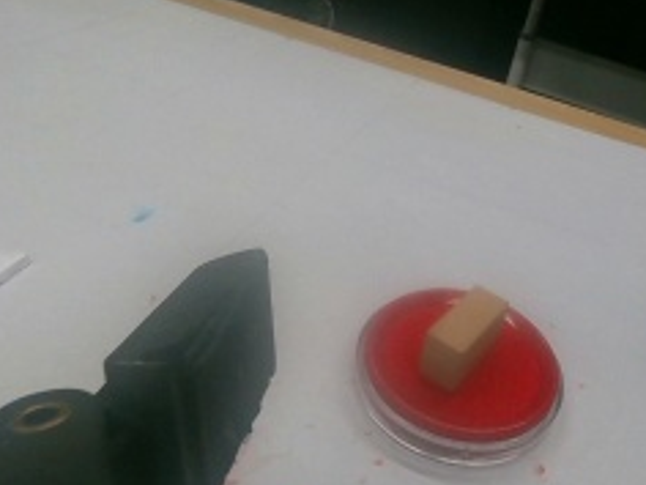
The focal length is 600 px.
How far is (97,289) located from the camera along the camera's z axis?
25.8 cm

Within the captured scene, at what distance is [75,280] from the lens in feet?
0.858

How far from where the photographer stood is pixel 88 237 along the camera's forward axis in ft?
0.936

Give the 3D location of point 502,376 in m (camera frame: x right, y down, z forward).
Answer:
(0.067, 0.050, 0.213)

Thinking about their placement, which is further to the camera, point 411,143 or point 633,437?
point 411,143

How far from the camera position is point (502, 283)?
280 millimetres

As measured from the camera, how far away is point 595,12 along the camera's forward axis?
1461 millimetres

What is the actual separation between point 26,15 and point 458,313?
436 mm

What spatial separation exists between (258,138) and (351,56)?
0.167 m

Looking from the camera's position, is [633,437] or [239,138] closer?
[633,437]

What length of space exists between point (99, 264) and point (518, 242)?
0.203m

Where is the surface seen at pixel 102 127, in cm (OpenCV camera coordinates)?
(-12.3, -6.5, 36.7)

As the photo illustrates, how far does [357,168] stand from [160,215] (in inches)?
4.54

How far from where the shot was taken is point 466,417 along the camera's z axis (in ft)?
0.640

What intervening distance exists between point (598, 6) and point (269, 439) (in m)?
1.590

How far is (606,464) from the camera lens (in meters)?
0.201

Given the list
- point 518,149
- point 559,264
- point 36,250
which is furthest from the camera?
point 518,149

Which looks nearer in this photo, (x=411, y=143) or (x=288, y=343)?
(x=288, y=343)

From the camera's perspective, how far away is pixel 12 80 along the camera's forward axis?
1.315 feet

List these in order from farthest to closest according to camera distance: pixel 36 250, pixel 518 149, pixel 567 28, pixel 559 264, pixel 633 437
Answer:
pixel 567 28
pixel 518 149
pixel 559 264
pixel 36 250
pixel 633 437

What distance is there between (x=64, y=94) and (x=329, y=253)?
212mm

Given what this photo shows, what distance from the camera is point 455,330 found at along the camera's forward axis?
19.7 centimetres

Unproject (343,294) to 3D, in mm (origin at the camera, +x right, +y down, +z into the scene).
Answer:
(10, 23, 266)
